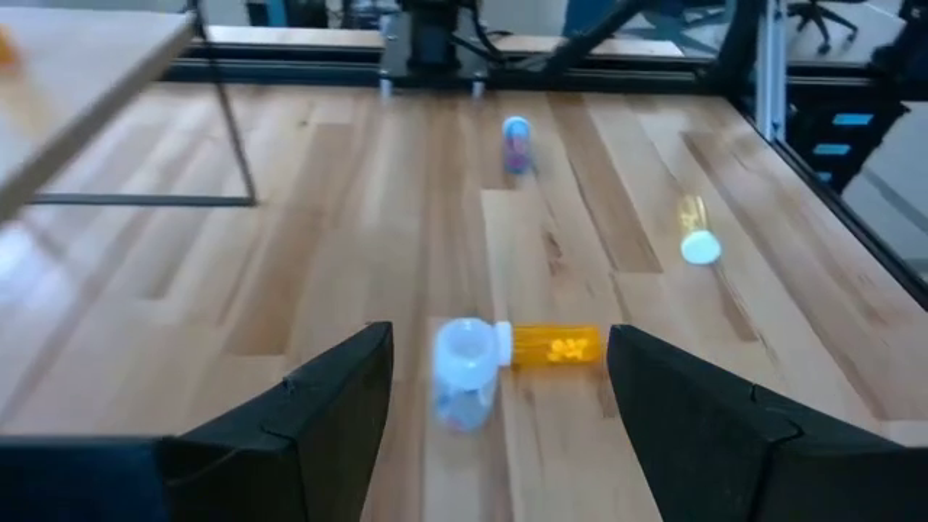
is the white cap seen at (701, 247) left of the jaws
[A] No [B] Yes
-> [A]
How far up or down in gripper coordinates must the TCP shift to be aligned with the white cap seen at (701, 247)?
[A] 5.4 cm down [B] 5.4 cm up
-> [A]
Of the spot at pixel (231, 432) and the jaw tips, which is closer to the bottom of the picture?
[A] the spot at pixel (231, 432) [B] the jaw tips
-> [A]
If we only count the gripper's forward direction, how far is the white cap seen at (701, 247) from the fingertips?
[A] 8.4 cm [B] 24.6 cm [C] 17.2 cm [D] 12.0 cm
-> [B]
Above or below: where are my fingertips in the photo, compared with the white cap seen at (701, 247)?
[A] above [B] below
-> [B]
